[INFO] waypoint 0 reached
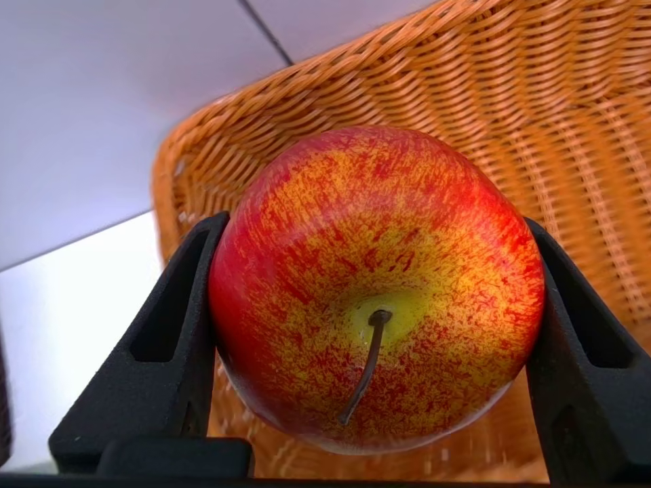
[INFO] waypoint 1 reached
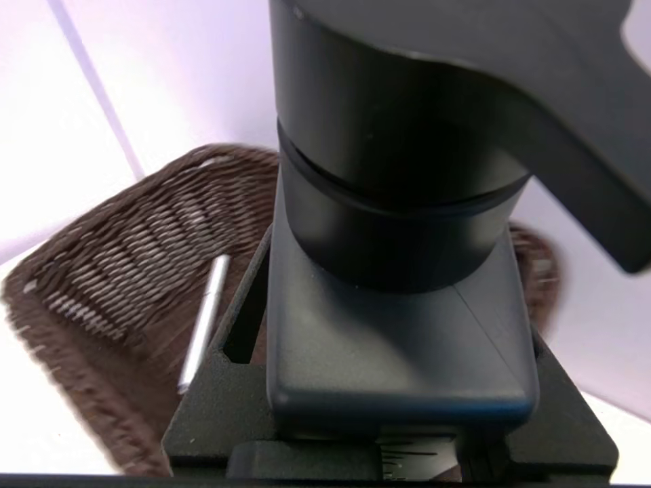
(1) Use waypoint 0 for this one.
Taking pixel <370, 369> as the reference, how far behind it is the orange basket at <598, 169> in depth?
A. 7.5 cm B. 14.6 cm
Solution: B
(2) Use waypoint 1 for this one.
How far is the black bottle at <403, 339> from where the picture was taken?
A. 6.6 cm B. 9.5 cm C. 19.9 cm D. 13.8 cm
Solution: A
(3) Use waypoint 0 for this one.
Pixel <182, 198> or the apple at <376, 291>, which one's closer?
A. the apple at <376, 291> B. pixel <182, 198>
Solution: A
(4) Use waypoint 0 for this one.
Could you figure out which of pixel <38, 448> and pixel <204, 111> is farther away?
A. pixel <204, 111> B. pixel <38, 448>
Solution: B
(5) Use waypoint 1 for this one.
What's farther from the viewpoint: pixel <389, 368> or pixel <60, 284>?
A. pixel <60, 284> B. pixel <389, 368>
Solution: A
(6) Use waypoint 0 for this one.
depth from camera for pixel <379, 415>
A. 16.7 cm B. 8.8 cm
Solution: B
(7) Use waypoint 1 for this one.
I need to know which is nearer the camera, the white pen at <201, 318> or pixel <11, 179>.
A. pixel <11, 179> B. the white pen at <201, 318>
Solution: B
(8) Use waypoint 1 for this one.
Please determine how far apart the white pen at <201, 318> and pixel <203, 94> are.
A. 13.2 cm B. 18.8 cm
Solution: B
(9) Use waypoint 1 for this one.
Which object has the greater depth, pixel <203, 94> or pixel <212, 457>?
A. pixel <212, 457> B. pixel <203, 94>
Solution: B
